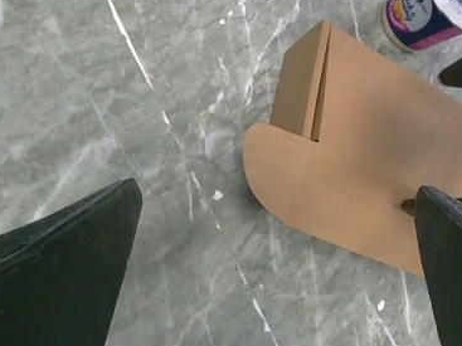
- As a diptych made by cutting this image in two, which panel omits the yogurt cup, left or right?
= left
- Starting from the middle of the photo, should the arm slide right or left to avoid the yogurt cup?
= left
